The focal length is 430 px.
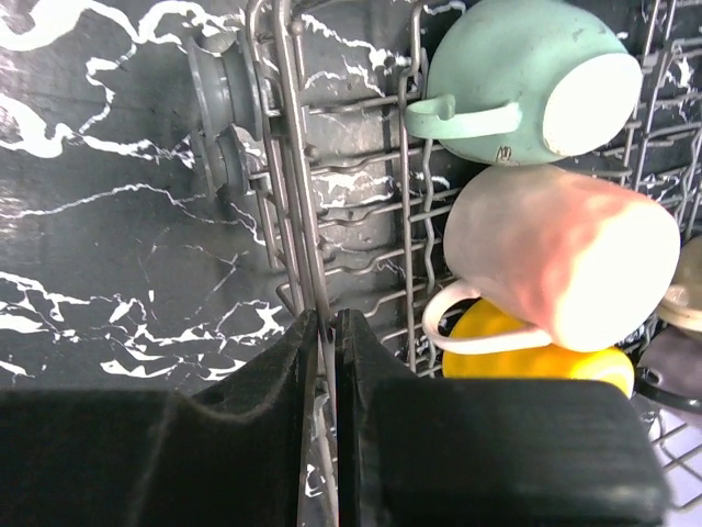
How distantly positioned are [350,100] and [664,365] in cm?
37.9

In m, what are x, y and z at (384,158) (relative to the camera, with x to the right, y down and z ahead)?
(0.018, -0.061, 0.240)

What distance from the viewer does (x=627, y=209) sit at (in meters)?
0.20

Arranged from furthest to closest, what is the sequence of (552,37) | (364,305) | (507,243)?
(364,305)
(507,243)
(552,37)

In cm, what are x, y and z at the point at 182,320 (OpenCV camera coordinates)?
(-9.1, 2.8, 23.0)

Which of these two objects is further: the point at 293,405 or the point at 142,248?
the point at 142,248

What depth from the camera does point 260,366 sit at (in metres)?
0.09

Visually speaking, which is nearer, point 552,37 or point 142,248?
point 552,37

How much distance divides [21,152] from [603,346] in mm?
282

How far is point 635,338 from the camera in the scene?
0.40 meters

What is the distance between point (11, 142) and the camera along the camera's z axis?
0.569 ft

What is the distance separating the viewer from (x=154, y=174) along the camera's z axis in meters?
0.20

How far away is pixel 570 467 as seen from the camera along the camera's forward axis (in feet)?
0.10

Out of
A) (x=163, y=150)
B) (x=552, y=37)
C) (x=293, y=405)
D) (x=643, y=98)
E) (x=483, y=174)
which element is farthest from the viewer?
(x=643, y=98)

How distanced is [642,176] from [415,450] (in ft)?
1.23

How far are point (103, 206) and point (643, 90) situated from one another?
0.35 meters

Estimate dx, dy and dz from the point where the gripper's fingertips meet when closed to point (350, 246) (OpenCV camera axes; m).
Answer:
(0.007, -0.029, 0.103)

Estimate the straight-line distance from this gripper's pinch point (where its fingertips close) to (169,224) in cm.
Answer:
10.7

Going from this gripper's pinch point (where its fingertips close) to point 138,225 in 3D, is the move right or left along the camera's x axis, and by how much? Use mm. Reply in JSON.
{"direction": "left", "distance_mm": 93}

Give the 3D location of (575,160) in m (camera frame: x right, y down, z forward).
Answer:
(0.153, -0.073, 0.294)

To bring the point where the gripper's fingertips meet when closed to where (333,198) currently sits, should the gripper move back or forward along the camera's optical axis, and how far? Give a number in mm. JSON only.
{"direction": "forward", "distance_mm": 88}

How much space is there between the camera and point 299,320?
0.13 m

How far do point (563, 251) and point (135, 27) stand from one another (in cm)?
20.5

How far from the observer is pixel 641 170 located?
321 millimetres

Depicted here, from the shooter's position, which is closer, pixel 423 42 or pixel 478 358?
pixel 423 42

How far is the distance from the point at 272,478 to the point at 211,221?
0.17 m

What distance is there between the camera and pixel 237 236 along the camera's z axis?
8.85 inches
